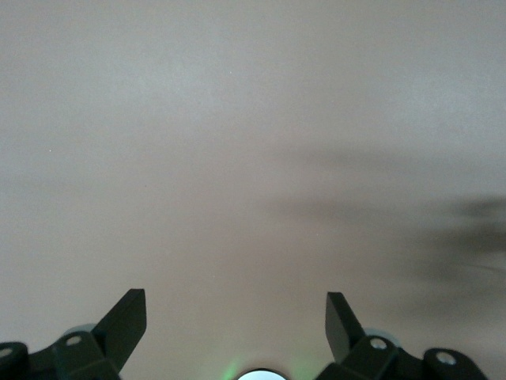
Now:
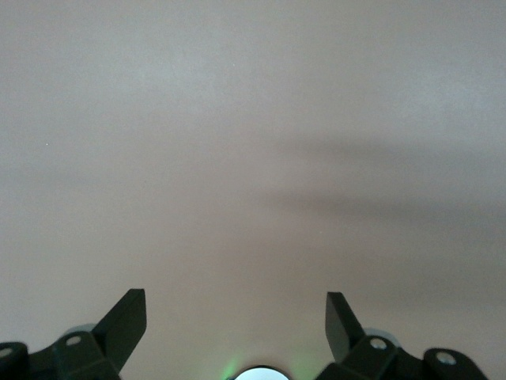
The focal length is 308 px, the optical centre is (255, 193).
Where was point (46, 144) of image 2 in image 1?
[49, 150]
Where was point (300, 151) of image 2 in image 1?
[296, 155]
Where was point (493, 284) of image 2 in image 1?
[488, 284]
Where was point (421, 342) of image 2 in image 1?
[420, 342]
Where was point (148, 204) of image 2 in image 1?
[148, 208]
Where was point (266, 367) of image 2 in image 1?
[265, 370]
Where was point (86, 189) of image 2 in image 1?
[88, 194]
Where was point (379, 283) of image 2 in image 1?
[376, 284]
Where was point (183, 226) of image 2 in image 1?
[183, 230]
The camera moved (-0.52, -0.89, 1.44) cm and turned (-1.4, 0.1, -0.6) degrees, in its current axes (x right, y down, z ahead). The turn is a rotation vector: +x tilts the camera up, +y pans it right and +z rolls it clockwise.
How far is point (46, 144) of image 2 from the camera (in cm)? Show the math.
Match in image 1: (49, 150)
Lens distortion: small
With the camera's turn undone = (49, 150) rotated by (1.4, -0.1, 0.6) degrees = (48, 140)
Parallax in y = 140 - 144 = -4 px, too small to triangulate
Estimated depth ≈ 58.4 cm
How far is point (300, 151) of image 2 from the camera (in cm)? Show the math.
Match in image 1: (296, 155)
Lens distortion: small
With the camera's turn undone = (296, 155) rotated by (1.4, -0.1, 0.6) degrees = (296, 148)
Parallax in x = 296 - 300 = -4 px, too small to triangulate
Estimated depth ≈ 56.2 cm
